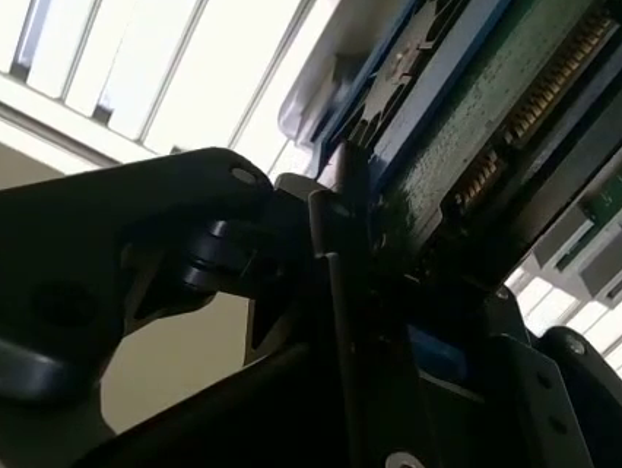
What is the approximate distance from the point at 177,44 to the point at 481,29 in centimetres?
18.6

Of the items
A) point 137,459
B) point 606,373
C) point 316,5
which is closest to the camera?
point 137,459

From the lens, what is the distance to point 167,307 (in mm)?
101

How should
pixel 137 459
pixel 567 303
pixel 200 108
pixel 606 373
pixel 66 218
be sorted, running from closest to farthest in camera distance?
1. pixel 137 459
2. pixel 66 218
3. pixel 606 373
4. pixel 200 108
5. pixel 567 303

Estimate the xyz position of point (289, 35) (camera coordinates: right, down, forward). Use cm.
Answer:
(-0.9, -9.0, 26.2)

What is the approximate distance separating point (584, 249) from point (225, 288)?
237mm

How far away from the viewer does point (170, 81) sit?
28.1cm

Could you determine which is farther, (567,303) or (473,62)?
(567,303)

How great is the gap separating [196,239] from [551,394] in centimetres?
6.5

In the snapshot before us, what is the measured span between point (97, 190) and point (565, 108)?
0.08 metres

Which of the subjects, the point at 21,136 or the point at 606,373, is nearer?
the point at 606,373

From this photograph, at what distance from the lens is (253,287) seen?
11.0 centimetres

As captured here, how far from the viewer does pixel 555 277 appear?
0.31 m

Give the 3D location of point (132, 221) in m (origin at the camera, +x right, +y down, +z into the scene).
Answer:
(-0.027, -0.002, 0.090)

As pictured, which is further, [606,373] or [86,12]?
[86,12]

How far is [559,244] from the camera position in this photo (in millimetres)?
276

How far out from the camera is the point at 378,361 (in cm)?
8.2

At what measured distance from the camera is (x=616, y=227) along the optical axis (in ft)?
0.93

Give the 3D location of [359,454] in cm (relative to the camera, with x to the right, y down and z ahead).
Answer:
(0.6, 2.5, 6.7)

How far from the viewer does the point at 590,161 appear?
0.10 metres

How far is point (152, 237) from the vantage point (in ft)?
0.31
